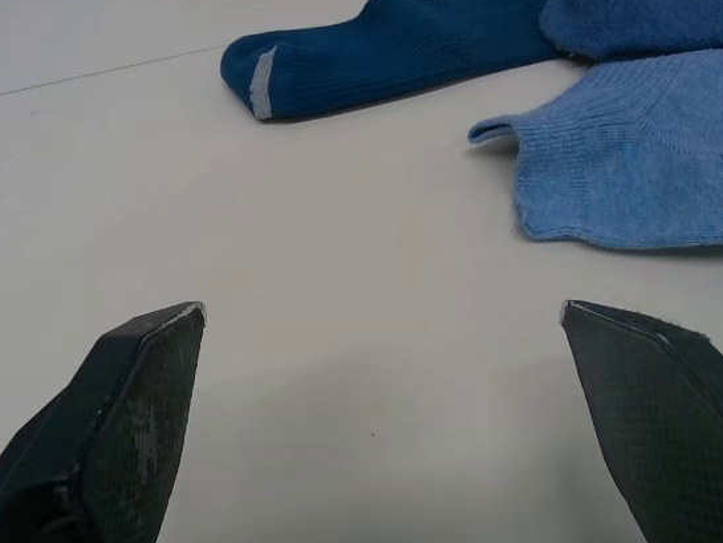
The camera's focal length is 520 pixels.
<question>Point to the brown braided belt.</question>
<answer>Not visible.</answer>
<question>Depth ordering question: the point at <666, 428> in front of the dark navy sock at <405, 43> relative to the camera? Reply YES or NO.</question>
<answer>YES.</answer>
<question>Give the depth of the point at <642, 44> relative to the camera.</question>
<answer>~20.3 centimetres.</answer>
